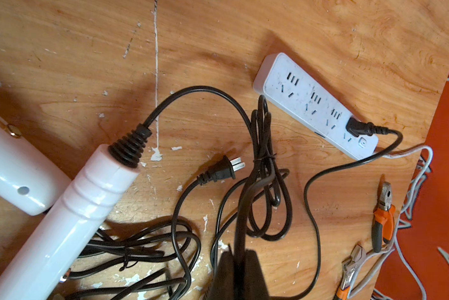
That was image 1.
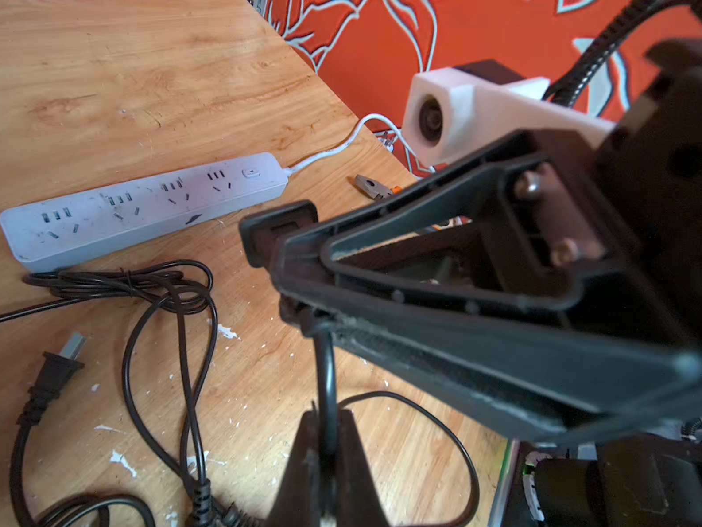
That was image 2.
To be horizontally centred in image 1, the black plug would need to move left.
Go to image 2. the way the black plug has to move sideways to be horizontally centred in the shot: right.
